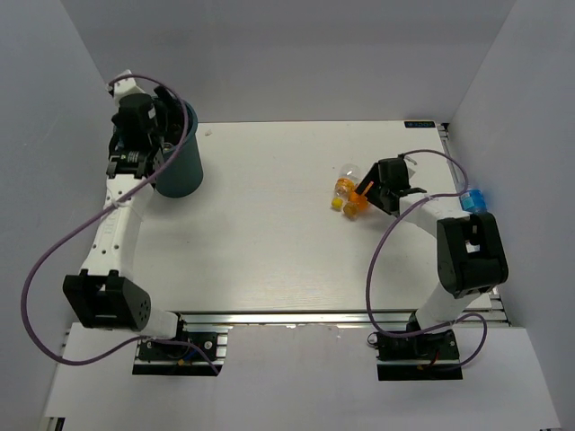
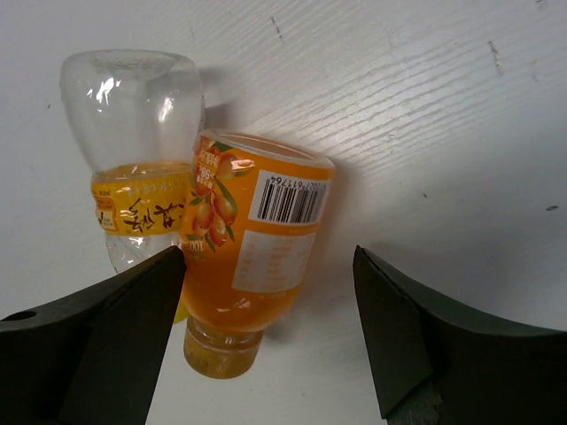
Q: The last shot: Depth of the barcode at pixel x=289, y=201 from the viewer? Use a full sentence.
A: Looking through the camera, the barcode at pixel x=289, y=201 is about 13.5 centimetres away.
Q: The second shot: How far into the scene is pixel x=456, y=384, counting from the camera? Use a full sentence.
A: The estimated depth of pixel x=456, y=384 from the camera is 6.3 centimetres.
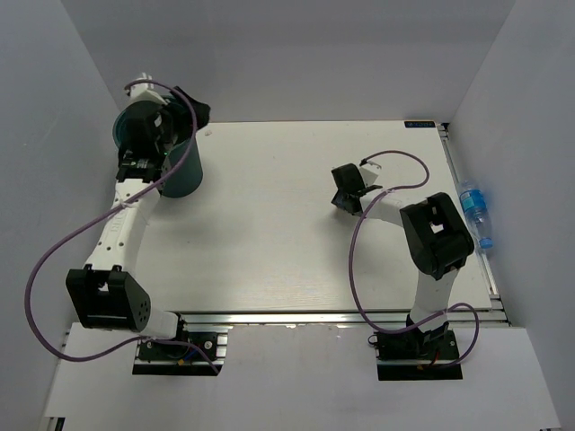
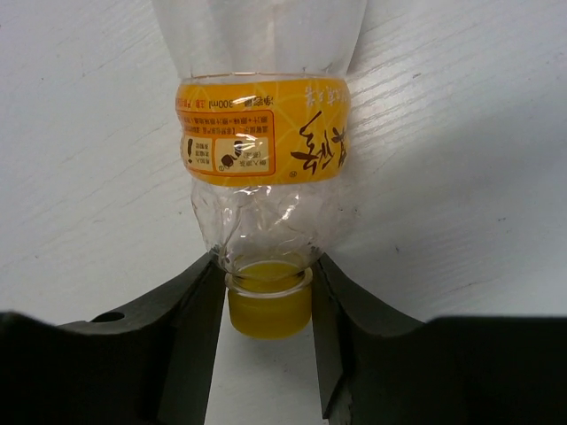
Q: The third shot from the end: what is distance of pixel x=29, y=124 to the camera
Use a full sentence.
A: The depth of pixel x=29, y=124 is 25.8 centimetres.
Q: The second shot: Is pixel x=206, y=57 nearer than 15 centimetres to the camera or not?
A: No
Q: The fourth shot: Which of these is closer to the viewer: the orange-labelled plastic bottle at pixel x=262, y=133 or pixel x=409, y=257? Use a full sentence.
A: Checking the orange-labelled plastic bottle at pixel x=262, y=133 against pixel x=409, y=257, the one with less depth is the orange-labelled plastic bottle at pixel x=262, y=133.
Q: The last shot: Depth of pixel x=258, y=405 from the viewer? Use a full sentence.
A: The range from the camera to pixel x=258, y=405 is 16.8 centimetres.
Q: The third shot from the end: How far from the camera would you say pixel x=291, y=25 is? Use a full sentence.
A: The distance from the camera to pixel x=291, y=25 is 17.5 centimetres.
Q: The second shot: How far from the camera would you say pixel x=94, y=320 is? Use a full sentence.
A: Pixel x=94, y=320 is at a depth of 7.9 centimetres.
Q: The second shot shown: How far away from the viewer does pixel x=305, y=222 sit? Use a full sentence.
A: From where the picture was taken, pixel x=305, y=222 is about 14.3 centimetres away.
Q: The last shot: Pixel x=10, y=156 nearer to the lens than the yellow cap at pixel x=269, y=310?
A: No
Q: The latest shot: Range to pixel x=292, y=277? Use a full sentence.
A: Pixel x=292, y=277 lies at roughly 12.2 centimetres from the camera.
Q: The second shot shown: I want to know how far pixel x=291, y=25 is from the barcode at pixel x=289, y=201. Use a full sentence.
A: The vector from pixel x=291, y=25 to the barcode at pixel x=289, y=201 has a length of 10.0 centimetres.
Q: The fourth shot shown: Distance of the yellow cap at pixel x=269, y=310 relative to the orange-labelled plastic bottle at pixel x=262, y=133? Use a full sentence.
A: The vector from the orange-labelled plastic bottle at pixel x=262, y=133 to the yellow cap at pixel x=269, y=310 has a length of 6.0 centimetres.
